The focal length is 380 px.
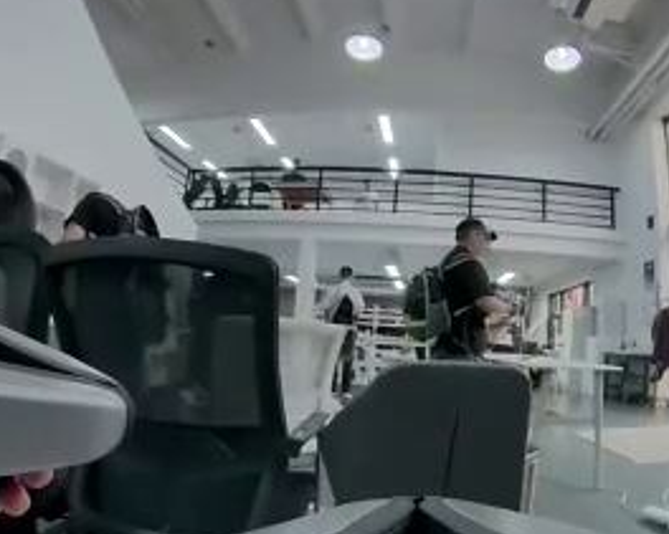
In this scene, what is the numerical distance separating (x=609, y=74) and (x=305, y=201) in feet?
16.635

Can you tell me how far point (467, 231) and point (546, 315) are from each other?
4.446 meters

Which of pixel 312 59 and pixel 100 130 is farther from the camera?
pixel 312 59

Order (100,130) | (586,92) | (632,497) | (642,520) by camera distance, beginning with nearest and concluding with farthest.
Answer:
(642,520) < (632,497) < (100,130) < (586,92)

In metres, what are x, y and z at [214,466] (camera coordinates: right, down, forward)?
(-0.246, 0.377, 0.690)

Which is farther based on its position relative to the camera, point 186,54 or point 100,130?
point 186,54

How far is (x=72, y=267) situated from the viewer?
65.9cm

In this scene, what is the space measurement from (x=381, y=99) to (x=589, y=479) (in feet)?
17.043

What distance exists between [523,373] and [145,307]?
683mm

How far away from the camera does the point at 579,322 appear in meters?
4.961

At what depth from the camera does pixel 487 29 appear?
4.463m

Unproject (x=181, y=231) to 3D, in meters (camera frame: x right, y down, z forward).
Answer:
(-1.677, -0.397, 4.228)

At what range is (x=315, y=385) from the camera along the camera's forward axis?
138.7 centimetres

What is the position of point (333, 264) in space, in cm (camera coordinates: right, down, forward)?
(-2.7, -4.2, 600.9)

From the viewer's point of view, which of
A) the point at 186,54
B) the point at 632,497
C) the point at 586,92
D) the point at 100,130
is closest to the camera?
the point at 632,497

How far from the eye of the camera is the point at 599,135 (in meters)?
4.989

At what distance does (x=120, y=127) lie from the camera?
10.419 ft

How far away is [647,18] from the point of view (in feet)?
11.145

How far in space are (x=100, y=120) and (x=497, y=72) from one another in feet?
16.479

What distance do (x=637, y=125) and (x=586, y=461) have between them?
5143 millimetres

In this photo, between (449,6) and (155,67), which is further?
(155,67)

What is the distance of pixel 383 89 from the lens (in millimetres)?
5284

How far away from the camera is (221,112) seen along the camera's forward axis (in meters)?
5.573
